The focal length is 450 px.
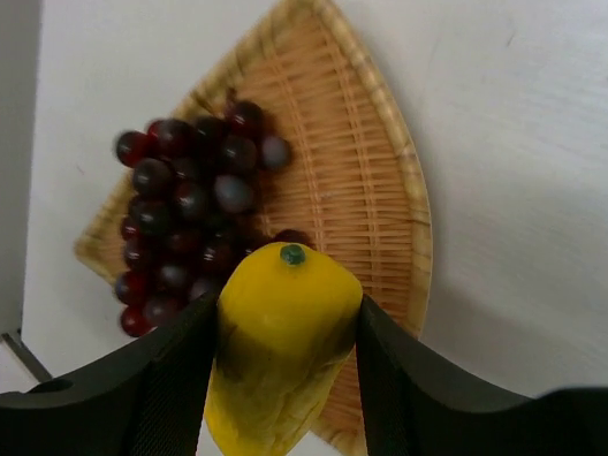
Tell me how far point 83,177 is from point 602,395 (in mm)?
436

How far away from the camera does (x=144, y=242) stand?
234 millimetres

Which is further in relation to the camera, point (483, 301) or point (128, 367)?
point (483, 301)

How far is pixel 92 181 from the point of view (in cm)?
39.7

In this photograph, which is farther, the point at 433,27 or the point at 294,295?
the point at 433,27

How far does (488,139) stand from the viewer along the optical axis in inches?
8.19

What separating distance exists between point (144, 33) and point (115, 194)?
126 millimetres

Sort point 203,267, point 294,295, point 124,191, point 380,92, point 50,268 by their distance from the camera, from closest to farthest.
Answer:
1. point 294,295
2. point 380,92
3. point 203,267
4. point 124,191
5. point 50,268

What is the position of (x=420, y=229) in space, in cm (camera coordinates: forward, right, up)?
(20.5, 5.3, -0.1)

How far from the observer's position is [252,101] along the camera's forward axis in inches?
9.98

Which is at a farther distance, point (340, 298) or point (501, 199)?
point (501, 199)

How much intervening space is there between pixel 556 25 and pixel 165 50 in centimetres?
24.6

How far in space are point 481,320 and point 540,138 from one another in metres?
0.089

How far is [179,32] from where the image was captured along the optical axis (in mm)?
312

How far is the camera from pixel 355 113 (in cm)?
22.0

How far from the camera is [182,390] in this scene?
0.102m

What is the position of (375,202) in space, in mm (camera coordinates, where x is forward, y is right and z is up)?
(224, 36, 13)

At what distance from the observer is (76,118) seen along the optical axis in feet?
1.309

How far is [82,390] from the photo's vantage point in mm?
69

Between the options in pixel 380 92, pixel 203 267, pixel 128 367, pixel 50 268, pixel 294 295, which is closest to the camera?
pixel 128 367

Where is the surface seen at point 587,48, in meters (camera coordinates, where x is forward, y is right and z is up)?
(0.182, 0.114, 0.072)

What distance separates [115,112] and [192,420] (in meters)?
0.316

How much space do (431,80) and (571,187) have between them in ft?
0.264
